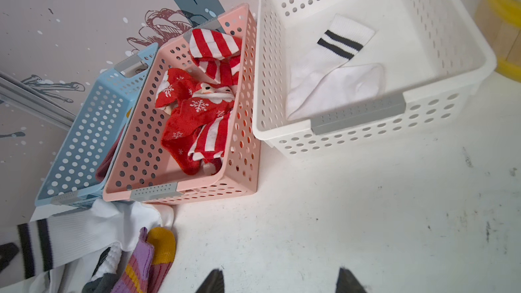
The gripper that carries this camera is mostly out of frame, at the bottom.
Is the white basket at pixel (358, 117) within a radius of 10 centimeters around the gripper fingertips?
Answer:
no
